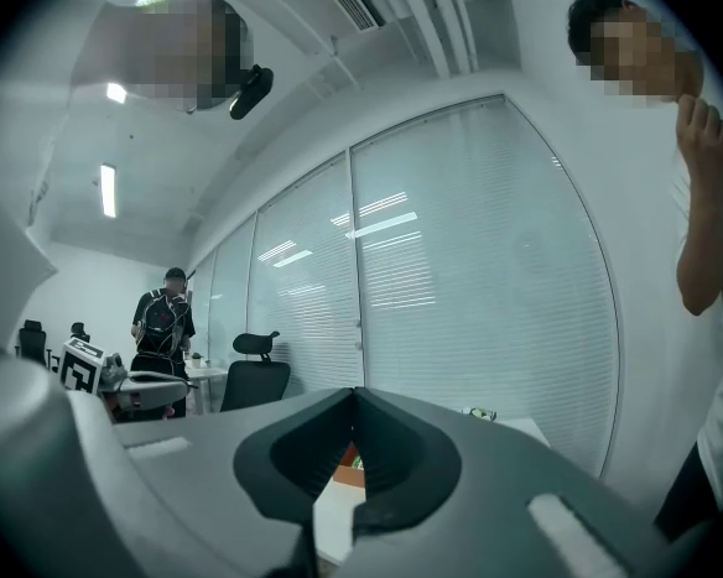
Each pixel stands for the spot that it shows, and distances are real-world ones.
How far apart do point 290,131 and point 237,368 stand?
2182 mm

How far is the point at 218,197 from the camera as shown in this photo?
7.442 ft

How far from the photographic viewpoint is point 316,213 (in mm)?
1119

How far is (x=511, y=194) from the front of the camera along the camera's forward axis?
581 mm

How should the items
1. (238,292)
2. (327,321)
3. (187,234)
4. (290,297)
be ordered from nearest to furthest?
(327,321), (290,297), (238,292), (187,234)

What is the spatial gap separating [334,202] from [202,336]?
2.590 metres

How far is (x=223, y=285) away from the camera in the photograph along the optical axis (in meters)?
1.768

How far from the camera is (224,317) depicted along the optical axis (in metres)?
1.656

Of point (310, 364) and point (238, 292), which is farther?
point (238, 292)

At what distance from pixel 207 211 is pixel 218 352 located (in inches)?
95.02

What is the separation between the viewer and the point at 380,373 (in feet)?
2.584

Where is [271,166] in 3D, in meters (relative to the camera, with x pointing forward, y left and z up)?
(1.554, 0.871, 1.222)

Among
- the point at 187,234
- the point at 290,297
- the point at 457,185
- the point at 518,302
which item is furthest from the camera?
the point at 187,234

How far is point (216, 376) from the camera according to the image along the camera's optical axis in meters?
1.320

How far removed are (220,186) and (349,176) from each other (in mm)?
2352

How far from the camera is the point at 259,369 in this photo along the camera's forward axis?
991mm

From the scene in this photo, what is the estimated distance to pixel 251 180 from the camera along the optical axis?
68.93 inches

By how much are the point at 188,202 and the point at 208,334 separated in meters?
2.168

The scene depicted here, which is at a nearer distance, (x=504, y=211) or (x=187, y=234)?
(x=504, y=211)

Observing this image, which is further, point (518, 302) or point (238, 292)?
point (238, 292)

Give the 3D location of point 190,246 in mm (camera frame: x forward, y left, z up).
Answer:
(3000, 3552, 918)

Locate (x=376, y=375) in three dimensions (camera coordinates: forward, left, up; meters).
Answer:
(0.795, -0.072, -0.392)

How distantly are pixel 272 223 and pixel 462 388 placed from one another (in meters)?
1.604
